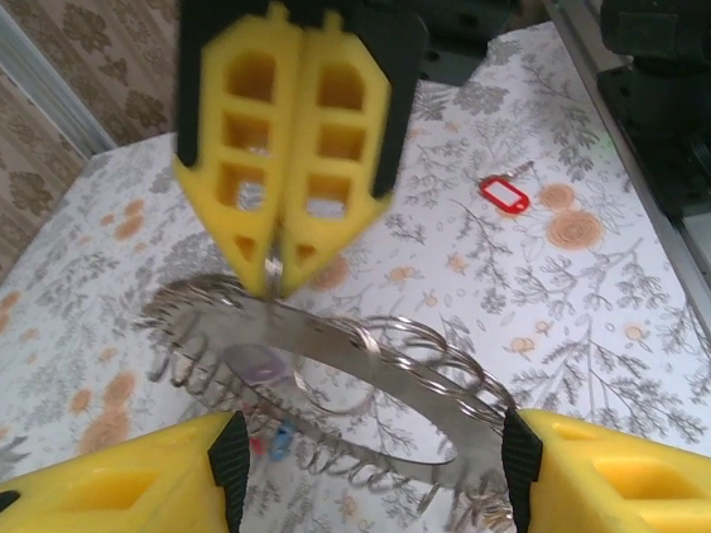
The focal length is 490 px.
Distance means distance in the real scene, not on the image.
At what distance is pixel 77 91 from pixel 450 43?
2.673 ft

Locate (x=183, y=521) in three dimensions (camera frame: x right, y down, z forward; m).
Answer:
(-0.023, 0.034, 0.066)

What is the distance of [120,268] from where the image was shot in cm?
54.6

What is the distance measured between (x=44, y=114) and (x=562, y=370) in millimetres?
826

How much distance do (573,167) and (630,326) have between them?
6.36 inches

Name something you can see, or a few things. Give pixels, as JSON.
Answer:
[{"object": "keyring", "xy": [374, 373]}]

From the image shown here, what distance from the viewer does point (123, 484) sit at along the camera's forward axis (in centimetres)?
7.4

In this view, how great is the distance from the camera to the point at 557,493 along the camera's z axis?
0.227 feet

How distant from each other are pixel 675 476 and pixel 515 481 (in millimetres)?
28

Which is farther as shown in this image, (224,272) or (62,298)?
(62,298)

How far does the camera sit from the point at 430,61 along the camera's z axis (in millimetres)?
147

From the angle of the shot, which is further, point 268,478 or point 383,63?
point 268,478

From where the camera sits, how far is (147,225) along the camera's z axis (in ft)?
1.931

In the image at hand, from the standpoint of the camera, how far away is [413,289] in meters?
0.385

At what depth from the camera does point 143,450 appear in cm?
7.6

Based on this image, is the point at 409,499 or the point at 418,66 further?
the point at 409,499

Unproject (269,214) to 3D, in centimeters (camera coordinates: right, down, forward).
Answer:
(-2.0, -1.2, 11.5)

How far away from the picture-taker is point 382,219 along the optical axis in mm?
451
